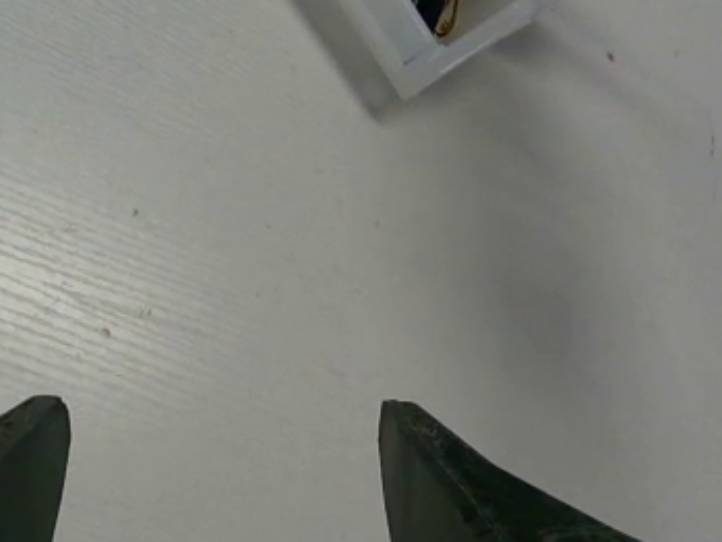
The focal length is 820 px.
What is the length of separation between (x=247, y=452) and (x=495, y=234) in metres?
0.200

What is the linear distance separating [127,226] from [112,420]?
85 mm

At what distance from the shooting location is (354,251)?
421 mm

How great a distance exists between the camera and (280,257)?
39.4 centimetres

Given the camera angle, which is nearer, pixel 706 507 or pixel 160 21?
pixel 160 21

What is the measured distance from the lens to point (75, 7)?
35.5 cm

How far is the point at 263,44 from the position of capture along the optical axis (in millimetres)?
411

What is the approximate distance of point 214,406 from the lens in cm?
35.9

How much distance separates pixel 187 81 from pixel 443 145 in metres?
0.156

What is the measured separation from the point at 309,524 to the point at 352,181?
17.4 cm

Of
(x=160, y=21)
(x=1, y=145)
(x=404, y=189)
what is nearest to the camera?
(x=1, y=145)

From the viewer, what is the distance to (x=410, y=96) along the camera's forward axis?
426 millimetres

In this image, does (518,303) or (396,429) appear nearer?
(396,429)

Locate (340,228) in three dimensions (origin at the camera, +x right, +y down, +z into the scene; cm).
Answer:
(-1.1, -2.1, 41.8)

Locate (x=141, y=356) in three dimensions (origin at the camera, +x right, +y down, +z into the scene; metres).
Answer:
(-0.095, 0.037, 0.343)

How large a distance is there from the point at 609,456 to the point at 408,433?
1.350 feet

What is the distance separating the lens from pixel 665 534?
0.520 m

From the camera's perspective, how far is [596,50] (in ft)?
1.856

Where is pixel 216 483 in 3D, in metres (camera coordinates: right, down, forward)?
(-0.064, 0.094, 0.353)

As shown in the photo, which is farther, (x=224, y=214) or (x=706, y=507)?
(x=706, y=507)

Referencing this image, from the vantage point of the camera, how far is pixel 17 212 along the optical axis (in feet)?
1.061

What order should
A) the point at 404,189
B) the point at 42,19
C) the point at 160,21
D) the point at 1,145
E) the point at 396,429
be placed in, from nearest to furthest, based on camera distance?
1. the point at 396,429
2. the point at 1,145
3. the point at 42,19
4. the point at 160,21
5. the point at 404,189

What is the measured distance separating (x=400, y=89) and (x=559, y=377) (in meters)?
0.193
